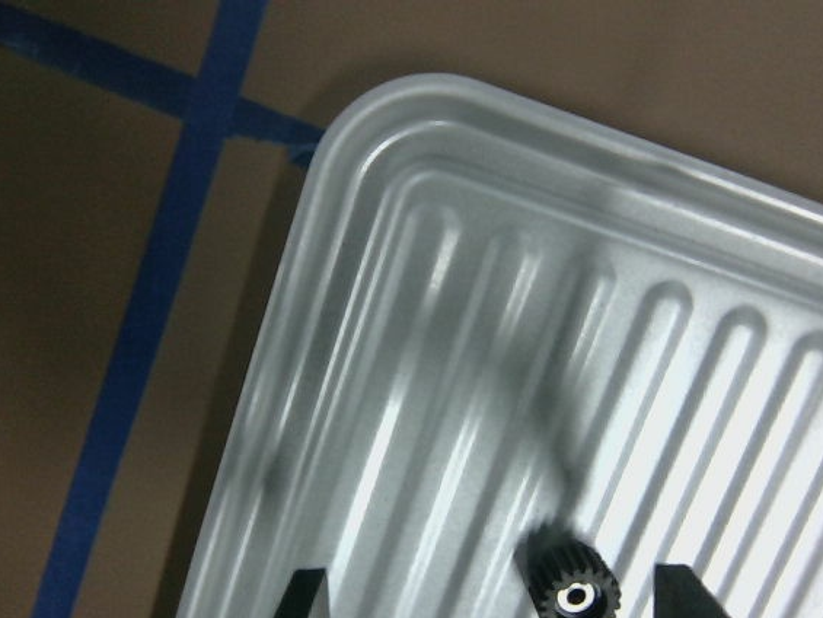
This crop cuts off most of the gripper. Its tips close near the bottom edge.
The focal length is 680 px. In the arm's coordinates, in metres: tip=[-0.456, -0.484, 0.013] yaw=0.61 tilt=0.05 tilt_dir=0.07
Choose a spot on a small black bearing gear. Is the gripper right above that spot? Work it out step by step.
Small black bearing gear: pixel (573, 586)
Going straight down, the gripper lands at: (480, 561)
Offset right in the image ≈ 0.023 m
Offset up in the image ≈ -0.004 m
Image right, in the arm's axes = (cos(yaw), sin(yaw)) = (cos(0.61), sin(0.61)) = (0.820, 0.573)
Image up, in the arm's axes = (-sin(yaw), cos(yaw)) = (-0.573, 0.820)
Move = offset right × image right + offset up × image up = 0.023 × (0.820, 0.573) + (-0.004) × (-0.573, 0.820) = (0.021, 0.010) m
Target = tip + move = (-0.456, -0.484) + (0.021, 0.010) = (-0.435, -0.474) m
Length of the move = √(0.021² + 0.010²) = 0.023 m
Lined up (within 0.02 m)? 0.023 ≥ 0.02, so no
